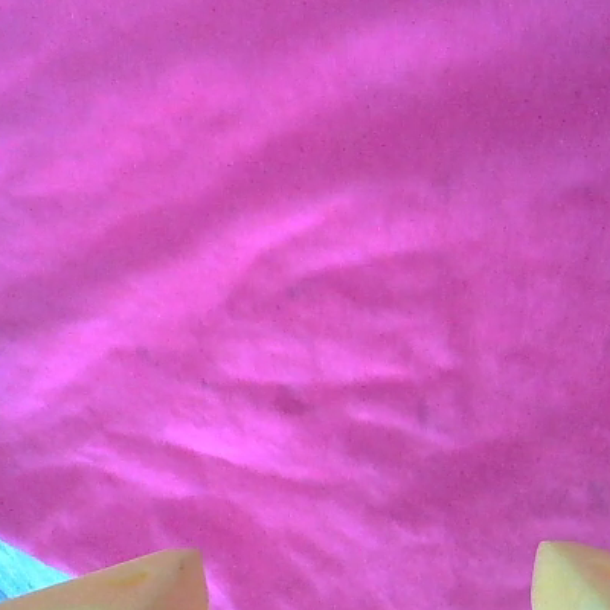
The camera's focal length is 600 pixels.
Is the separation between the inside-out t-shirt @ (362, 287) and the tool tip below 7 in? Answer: yep
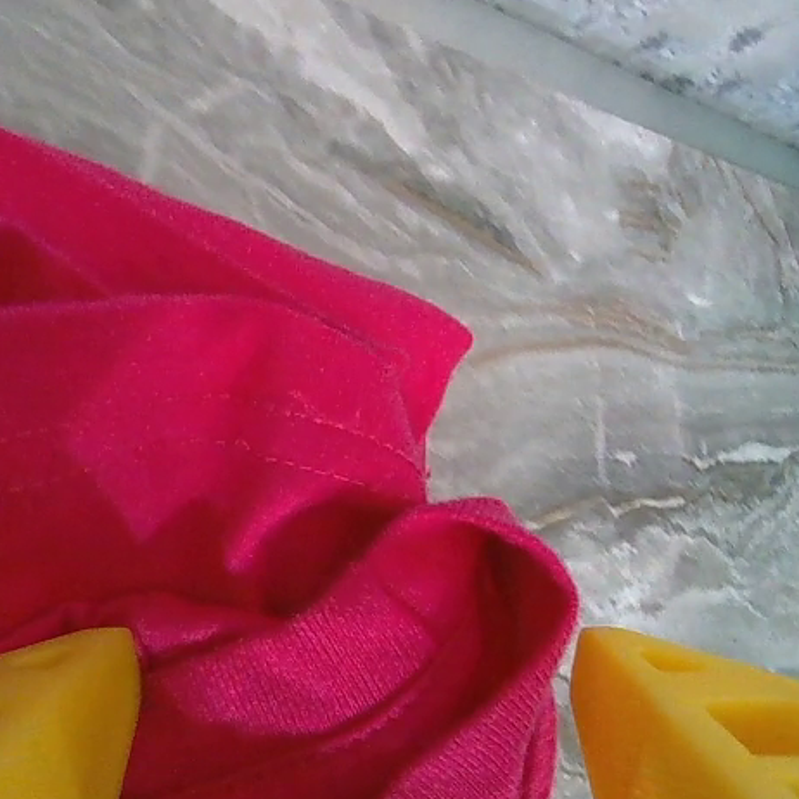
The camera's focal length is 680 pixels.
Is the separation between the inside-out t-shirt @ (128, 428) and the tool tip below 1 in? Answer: nope
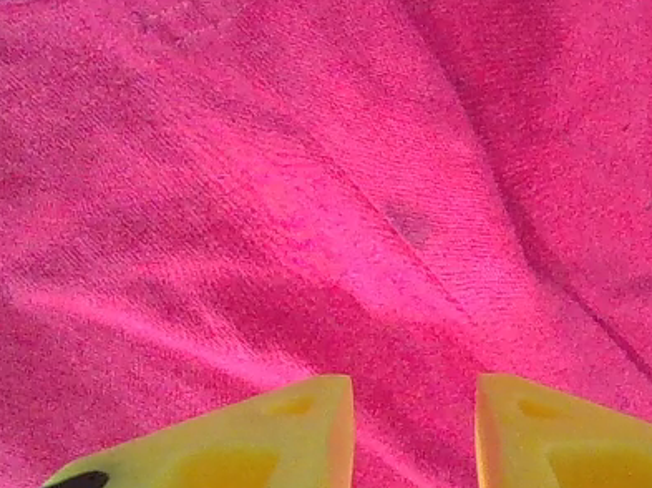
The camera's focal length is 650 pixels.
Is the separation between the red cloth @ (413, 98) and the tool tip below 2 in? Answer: nope
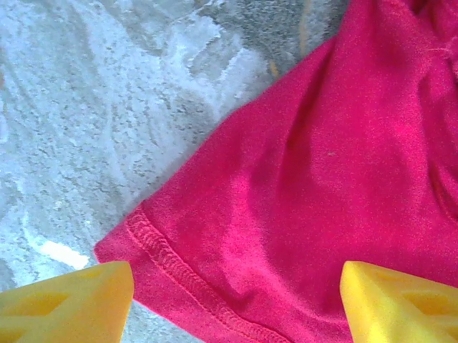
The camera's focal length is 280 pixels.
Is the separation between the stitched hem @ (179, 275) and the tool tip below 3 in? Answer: yep
